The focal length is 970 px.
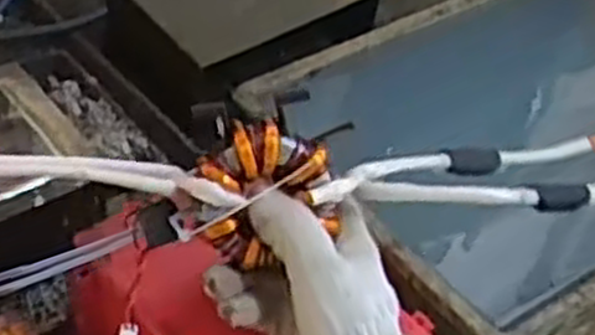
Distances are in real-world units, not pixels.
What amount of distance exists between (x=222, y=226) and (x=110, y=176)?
2.62 inches

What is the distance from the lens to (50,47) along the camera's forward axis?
0.844 meters

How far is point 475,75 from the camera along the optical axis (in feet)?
4.243

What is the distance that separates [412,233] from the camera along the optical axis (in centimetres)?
113.9

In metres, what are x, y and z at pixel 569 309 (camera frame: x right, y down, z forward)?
(0.178, 0.095, 0.682)

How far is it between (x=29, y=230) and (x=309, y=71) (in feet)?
0.937

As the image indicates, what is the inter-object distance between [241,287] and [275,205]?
0.160 feet

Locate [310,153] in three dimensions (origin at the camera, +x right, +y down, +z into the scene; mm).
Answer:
(6, -7, 512)

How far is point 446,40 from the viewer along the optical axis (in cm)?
129.8

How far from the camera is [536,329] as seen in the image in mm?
649

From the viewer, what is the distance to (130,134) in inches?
27.17

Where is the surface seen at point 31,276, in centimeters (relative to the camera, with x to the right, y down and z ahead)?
(-15.2, 6.2, 54.0)

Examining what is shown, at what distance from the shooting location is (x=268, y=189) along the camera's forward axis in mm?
508

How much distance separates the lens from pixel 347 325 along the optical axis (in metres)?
0.481

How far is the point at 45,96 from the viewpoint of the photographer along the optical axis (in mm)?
694
